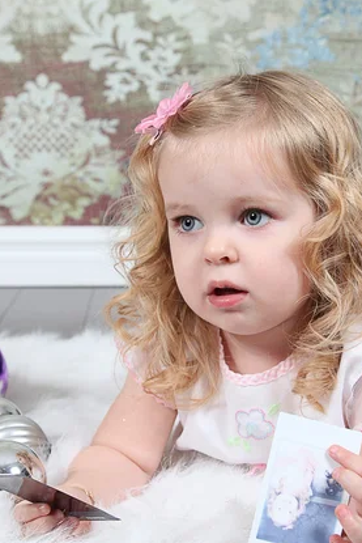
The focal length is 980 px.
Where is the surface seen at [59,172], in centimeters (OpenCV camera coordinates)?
(-33, -27, 266)

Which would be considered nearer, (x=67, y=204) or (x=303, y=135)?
(x=303, y=135)

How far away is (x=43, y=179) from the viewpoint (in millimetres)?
2661

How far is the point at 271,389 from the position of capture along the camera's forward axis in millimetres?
1080

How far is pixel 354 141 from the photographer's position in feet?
3.34

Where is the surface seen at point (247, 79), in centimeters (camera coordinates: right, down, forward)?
(7, -21, 105)

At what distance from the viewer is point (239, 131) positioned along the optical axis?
960 mm

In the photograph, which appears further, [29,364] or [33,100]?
[33,100]

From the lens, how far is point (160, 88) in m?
2.62

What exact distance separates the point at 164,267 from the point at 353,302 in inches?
9.2

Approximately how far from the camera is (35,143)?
2635 millimetres

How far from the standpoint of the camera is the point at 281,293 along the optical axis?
3.17 ft

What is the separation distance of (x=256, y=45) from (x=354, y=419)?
1.76 metres

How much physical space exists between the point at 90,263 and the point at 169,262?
1586mm

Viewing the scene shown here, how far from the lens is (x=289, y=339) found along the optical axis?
107 cm

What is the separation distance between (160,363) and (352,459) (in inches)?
15.1

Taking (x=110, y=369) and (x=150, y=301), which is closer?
(x=150, y=301)

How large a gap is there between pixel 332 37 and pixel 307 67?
0.33ft

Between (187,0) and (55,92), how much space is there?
1.40 ft

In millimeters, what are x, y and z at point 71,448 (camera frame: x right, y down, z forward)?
(-131, 210, 1179)

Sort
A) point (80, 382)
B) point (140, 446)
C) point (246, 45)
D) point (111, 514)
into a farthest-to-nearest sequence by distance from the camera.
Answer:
point (246, 45) > point (80, 382) > point (140, 446) > point (111, 514)

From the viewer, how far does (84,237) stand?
2684mm

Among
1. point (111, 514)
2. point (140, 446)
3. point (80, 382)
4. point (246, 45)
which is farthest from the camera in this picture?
point (246, 45)
